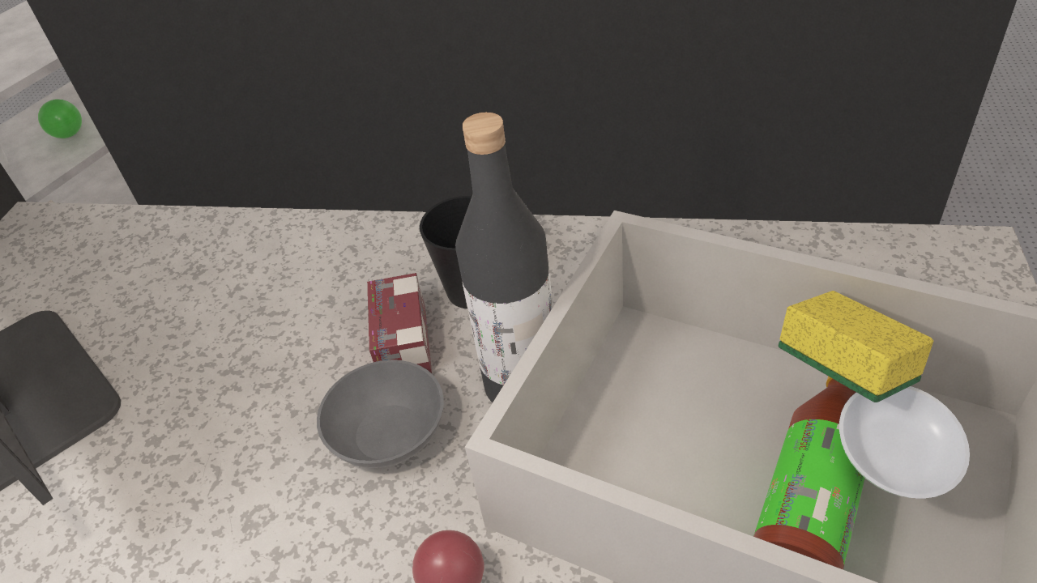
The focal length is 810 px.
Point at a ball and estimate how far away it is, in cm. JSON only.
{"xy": [448, 559], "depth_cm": 61.5}
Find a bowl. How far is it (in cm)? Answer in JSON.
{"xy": [905, 443], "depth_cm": 64.1}
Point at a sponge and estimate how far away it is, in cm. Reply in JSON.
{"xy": [855, 345], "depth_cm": 62.4}
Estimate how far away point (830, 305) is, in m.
0.675
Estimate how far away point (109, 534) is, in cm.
72.5
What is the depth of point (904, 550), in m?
0.639
